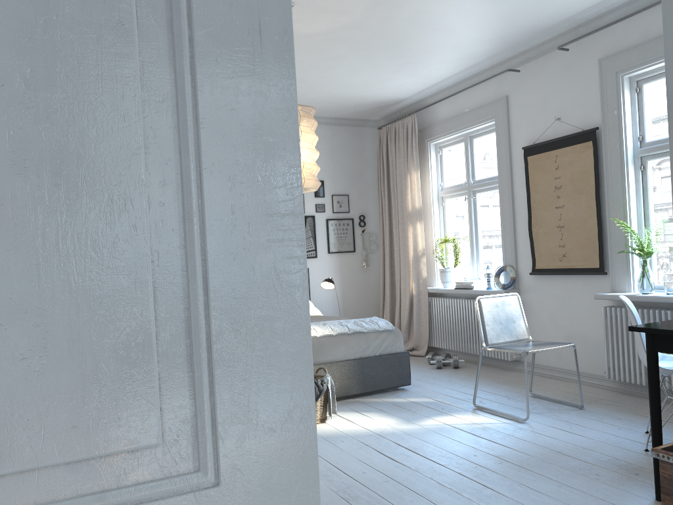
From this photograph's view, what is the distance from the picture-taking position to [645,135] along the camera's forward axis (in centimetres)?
427

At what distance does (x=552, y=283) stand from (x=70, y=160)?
16.1 feet

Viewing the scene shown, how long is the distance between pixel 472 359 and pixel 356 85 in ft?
9.79

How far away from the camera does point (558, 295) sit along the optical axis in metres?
4.95

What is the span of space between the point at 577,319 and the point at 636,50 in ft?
6.83

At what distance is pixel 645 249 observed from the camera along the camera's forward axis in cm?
415

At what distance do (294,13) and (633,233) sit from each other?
111 inches

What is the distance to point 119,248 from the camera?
2.00 feet

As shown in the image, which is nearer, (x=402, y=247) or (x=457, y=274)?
(x=457, y=274)

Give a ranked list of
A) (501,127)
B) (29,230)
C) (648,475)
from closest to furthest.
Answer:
1. (29,230)
2. (648,475)
3. (501,127)

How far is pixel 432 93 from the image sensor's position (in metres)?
6.18

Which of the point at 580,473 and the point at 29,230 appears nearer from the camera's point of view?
the point at 29,230

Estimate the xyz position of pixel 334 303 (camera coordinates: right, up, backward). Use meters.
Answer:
(-0.03, -0.49, -7.03)

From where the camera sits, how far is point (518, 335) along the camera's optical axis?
4.29 metres

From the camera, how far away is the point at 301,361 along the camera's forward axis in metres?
0.70

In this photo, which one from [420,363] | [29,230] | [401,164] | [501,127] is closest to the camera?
[29,230]

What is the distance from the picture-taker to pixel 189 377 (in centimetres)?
65

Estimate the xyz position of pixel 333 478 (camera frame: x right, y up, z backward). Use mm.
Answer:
(-15, -1110, -3009)

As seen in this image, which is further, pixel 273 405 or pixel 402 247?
pixel 402 247

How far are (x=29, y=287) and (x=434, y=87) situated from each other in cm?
584

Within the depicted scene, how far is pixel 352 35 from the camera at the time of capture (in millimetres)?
4443

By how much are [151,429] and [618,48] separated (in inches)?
184

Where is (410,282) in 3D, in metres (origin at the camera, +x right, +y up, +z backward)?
(0.82, -0.21, -6.47)
